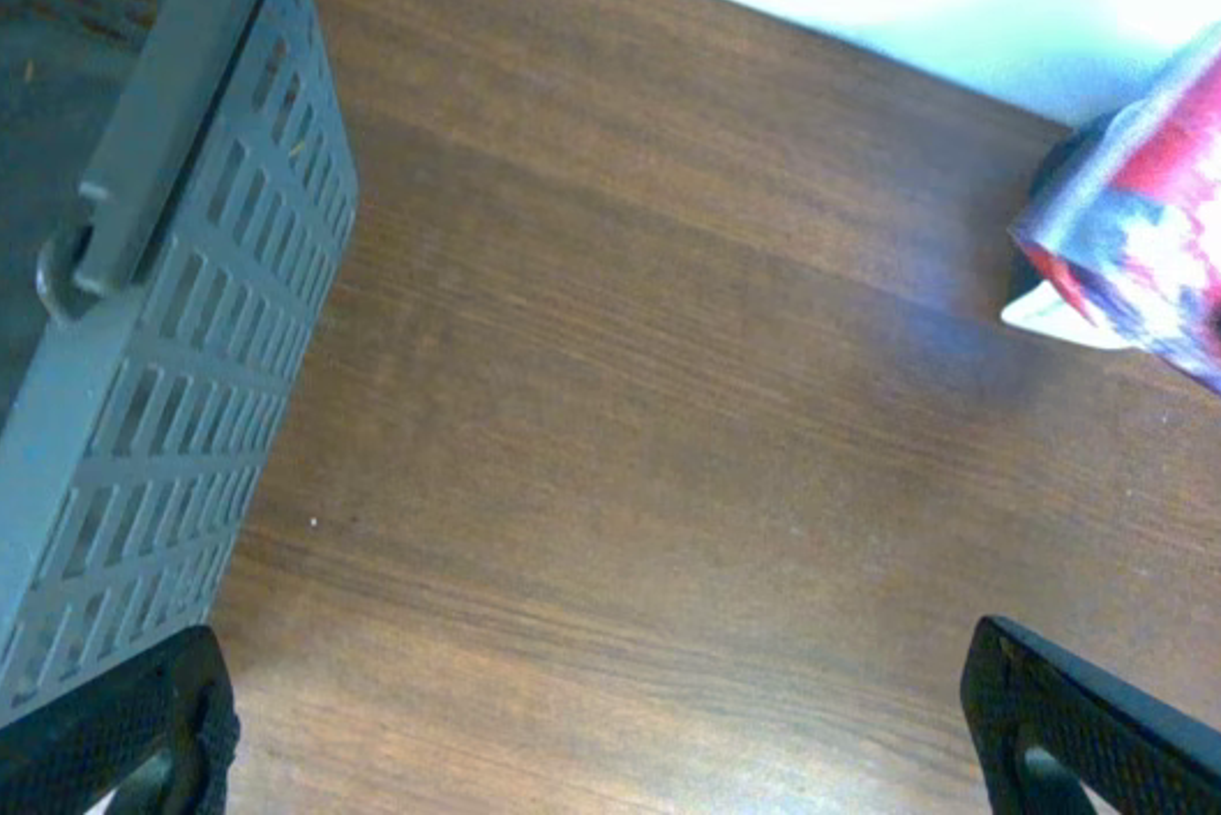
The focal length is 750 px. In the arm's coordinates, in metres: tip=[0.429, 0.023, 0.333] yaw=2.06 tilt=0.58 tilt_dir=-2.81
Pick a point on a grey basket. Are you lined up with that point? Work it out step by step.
Grey basket: pixel (109, 190)
Spot straight below the gripper: (541, 525)
Offset right in the image ~ -0.104 m
Offset up in the image ~ 0.087 m
Image right, in the arm's axes = (cos(yaw), sin(yaw)) = (cos(2.06), sin(2.06)) = (-0.470, 0.883)
Image up, in the arm's axes = (-sin(yaw), cos(yaw)) = (-0.883, -0.470)
Move = offset right * image right + offset up * image up = -0.104 * (-0.470, 0.883) + 0.087 * (-0.883, -0.470) = (-0.028, -0.133) m
New position = tip + move = (0.429, 0.023) + (-0.028, -0.133) = (0.401, -0.110) m
Distance to move = sqrt((-0.028)**2 + (-0.133)**2) = 0.136 m
Lined up (within 0.02 m)? 0.136 >= 0.02, so no
